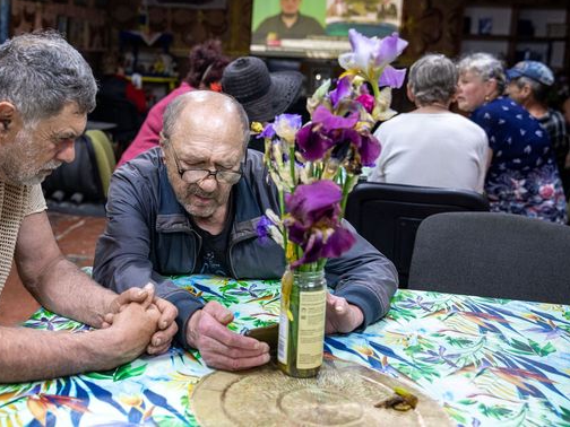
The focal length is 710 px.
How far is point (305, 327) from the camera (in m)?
1.306
